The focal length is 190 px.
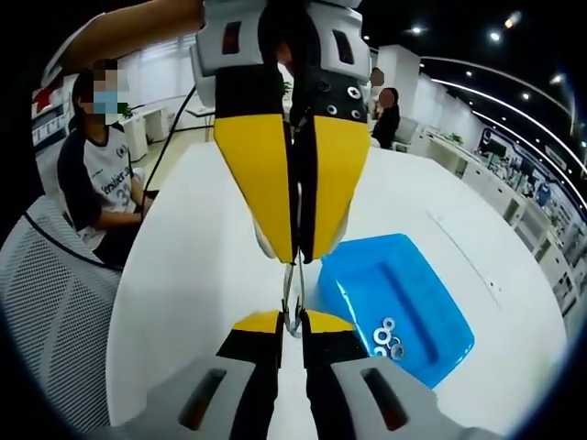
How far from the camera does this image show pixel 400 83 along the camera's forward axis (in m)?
2.803

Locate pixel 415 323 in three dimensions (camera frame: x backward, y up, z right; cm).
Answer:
(-17.1, -11.5, 14.0)

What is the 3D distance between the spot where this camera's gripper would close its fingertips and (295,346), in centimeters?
5.9

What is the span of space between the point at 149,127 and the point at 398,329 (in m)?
4.166

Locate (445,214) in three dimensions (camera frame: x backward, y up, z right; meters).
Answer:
(-0.380, 0.023, 0.377)

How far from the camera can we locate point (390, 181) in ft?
1.543

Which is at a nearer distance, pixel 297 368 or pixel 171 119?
pixel 297 368

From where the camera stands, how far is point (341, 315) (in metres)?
0.153

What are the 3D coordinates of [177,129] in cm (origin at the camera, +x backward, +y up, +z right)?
(-328.6, 206.0, -256.4)

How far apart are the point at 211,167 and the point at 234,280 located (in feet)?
1.061

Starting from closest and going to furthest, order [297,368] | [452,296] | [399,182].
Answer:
[297,368] < [452,296] < [399,182]

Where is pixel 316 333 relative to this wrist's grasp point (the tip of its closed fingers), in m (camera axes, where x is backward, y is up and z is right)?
(0.048, 0.012, 0.006)

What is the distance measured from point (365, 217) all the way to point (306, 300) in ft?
0.638

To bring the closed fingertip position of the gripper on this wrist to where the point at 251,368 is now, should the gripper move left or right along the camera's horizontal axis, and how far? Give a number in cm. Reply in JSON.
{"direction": "left", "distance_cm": 1.9}

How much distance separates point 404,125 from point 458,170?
160.8 cm

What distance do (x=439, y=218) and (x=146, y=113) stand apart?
3.909 meters

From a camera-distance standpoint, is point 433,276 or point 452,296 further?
point 452,296

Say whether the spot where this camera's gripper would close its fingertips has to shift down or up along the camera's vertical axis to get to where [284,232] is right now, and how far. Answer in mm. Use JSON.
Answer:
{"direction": "up", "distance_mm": 59}

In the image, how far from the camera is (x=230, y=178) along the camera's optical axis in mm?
385

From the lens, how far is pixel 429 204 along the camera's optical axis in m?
0.405

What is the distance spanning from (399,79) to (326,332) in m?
4.572

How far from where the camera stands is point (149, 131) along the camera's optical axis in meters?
2.581

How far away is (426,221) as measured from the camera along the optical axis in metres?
0.344

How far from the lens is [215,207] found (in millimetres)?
301

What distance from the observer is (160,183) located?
1.682 m

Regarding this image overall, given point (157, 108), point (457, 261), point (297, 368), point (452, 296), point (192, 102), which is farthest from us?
point (192, 102)
